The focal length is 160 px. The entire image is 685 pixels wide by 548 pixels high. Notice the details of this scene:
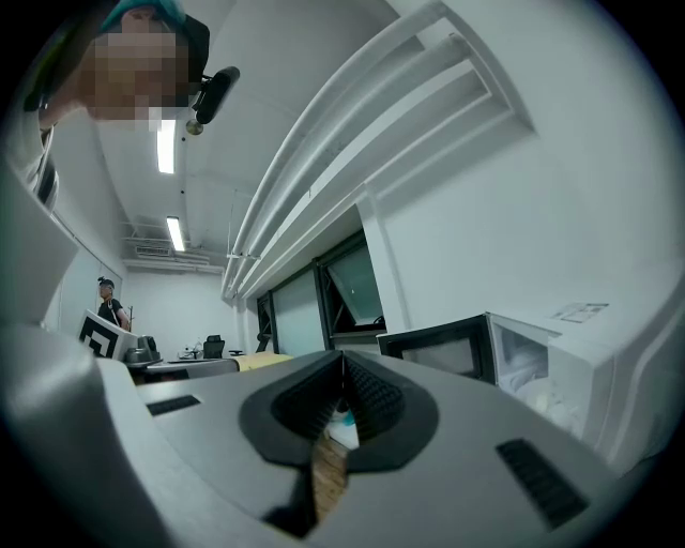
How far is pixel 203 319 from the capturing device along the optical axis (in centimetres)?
264.6

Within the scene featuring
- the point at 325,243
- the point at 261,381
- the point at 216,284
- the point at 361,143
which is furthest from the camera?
the point at 216,284

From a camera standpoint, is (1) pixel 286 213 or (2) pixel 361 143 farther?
(1) pixel 286 213

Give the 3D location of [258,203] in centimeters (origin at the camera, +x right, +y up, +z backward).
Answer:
(-60.7, 47.8, -103.8)

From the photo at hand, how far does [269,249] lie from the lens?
1.753 metres

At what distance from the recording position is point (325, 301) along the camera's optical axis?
1.534 m

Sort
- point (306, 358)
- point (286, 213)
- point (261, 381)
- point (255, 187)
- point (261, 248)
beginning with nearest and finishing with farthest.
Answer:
point (261, 381) < point (306, 358) < point (286, 213) < point (261, 248) < point (255, 187)

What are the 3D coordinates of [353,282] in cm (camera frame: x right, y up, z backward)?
(10.0, -11.0, -153.5)

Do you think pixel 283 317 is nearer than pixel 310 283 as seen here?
No

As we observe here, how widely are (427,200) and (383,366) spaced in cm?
83.3

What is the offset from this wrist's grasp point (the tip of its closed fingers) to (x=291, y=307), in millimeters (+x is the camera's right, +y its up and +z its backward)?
(-695, -454, -2014)

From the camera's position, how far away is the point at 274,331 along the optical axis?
8.050 feet

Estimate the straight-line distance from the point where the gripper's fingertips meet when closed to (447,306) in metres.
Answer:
0.694

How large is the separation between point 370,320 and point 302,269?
0.998m

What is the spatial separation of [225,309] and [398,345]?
371.7cm

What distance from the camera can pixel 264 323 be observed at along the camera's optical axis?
286.7cm

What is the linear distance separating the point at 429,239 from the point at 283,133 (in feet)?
6.072

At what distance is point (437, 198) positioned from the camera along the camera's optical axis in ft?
2.195

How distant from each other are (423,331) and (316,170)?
3.356 ft

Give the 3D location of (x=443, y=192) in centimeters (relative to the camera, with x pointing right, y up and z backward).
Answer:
(47.0, 36.8, -64.5)

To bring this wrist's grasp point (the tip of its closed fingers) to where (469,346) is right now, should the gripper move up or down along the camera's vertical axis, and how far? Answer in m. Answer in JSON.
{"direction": "down", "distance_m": 0.172}

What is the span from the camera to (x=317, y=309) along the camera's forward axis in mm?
1698

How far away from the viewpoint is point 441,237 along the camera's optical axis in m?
0.656

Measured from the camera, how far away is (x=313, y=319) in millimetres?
1747

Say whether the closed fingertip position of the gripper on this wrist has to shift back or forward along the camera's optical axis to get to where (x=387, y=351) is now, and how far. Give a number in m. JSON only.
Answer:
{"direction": "forward", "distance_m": 0.375}

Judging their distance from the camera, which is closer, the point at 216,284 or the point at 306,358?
the point at 306,358

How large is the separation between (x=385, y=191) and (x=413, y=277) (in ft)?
1.737
